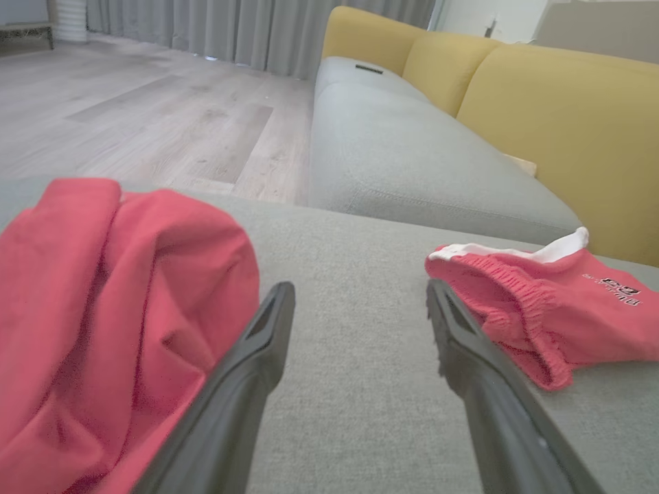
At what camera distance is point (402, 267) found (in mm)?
301

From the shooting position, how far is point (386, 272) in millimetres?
290

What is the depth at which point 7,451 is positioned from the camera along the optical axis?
9.5 cm

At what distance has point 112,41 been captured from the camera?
9.508 ft

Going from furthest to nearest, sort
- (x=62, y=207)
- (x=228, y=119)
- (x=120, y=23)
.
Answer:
(x=120, y=23) → (x=228, y=119) → (x=62, y=207)

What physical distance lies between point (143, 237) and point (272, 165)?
1324mm

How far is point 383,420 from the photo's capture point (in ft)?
0.572

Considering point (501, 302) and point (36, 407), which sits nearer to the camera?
point (36, 407)

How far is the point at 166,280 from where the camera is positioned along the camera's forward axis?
0.510ft

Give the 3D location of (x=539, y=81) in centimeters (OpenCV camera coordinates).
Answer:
(64.5, -51.1, 98.9)

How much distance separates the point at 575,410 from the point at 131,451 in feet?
0.805

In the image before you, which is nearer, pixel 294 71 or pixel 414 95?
pixel 414 95

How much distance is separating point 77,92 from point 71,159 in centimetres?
80.0

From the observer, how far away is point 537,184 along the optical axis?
76.6 cm

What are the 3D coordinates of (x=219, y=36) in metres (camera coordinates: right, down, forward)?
(-0.994, -1.920, 3.180)

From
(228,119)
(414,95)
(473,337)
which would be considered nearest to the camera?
(473,337)

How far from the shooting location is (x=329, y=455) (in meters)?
0.156

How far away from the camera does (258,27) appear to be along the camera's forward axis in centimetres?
315.2

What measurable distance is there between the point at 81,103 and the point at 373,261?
179.4cm

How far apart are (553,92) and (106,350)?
3.832 ft

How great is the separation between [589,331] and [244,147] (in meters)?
1.495

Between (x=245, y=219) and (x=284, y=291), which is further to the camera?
(x=245, y=219)

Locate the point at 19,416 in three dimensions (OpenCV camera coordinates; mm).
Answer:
(-95, 52, 103)
